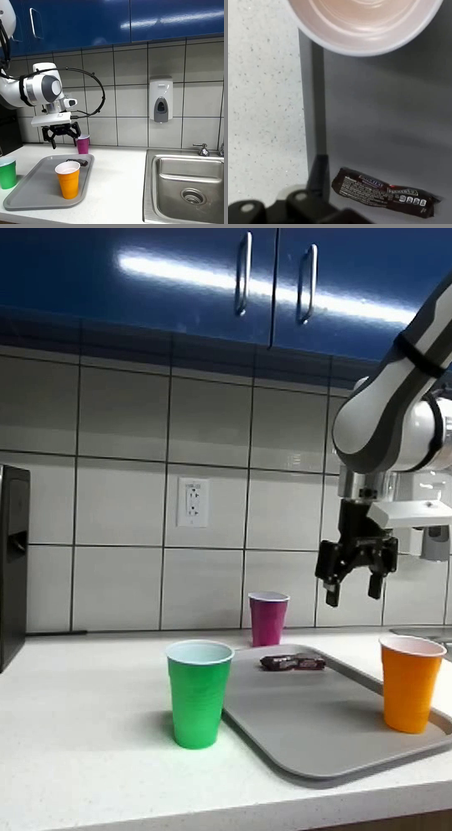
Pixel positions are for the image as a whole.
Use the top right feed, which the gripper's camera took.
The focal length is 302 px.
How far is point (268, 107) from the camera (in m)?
0.334
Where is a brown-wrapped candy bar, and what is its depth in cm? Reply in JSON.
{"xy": [384, 195], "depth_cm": 34.5}
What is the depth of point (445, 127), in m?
0.329
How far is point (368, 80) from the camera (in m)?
0.309
